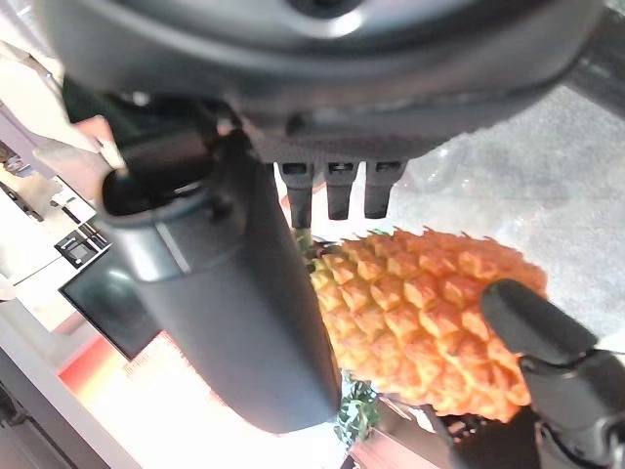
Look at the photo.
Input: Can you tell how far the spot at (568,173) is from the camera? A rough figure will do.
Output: around 56 cm
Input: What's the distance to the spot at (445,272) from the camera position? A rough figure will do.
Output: around 14 cm
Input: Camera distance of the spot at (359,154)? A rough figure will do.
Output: around 8 cm
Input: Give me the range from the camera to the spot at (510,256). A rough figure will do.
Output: around 15 cm
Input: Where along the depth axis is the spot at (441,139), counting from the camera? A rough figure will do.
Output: around 7 cm
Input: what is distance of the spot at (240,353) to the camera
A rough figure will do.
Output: around 7 cm
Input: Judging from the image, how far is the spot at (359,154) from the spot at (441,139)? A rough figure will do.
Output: around 2 cm
